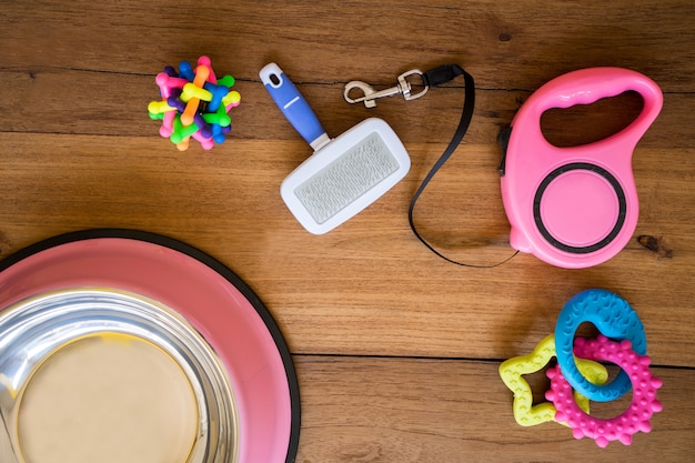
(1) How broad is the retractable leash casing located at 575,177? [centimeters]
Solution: 10.4 cm
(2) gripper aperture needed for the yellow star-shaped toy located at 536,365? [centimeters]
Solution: 7.6 cm
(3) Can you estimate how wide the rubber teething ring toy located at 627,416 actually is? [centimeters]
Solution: 8.4 cm
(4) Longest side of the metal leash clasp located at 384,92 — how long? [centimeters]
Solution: 6.7 cm
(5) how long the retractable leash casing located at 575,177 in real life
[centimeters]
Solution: 15.5 cm
